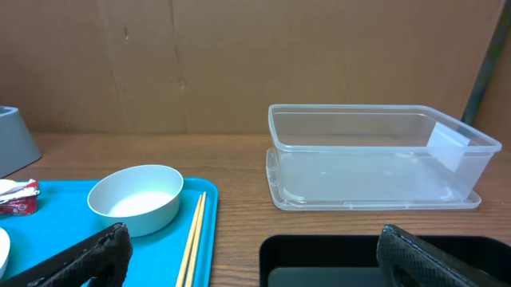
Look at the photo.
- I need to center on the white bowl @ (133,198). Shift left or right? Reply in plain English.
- To reach the white bowl @ (133,198), the hand has to go left.
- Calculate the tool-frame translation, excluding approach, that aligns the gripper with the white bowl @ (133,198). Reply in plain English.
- The alignment correction needed for the white bowl @ (133,198) in the gripper's own frame is 184 millimeters left and 170 millimeters down.
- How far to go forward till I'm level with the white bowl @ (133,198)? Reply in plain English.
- In the pointing direction, the distance still to close between the jaws and the white bowl @ (133,198) is 250 millimeters.
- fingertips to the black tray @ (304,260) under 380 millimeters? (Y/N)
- Y
